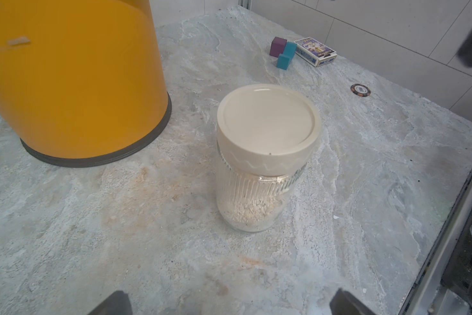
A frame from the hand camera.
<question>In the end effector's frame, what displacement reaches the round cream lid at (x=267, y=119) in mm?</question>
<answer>26 right, then 48 up, then 102 forward</answer>
